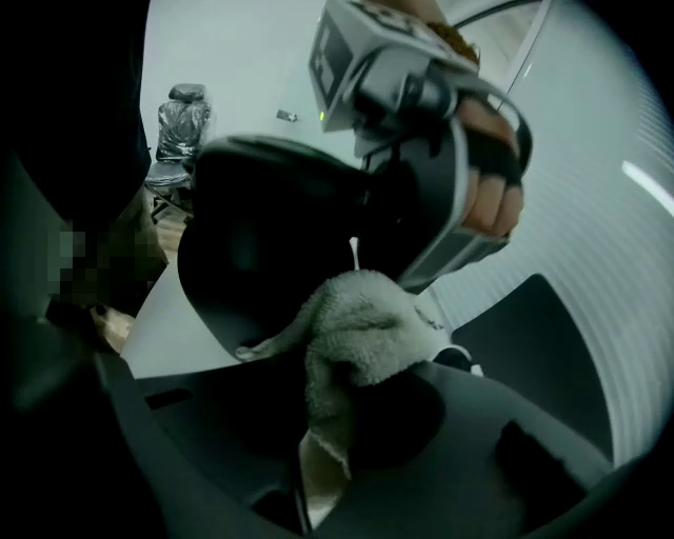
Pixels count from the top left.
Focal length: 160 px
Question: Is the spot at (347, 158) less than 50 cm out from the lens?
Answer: nope

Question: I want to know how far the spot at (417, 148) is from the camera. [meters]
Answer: 0.064

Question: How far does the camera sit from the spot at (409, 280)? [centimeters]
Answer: 9.1

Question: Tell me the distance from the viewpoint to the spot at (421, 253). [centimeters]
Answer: 7.3

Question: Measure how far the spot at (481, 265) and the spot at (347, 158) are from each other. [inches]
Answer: 54.8

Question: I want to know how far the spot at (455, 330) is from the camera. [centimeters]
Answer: 31.1

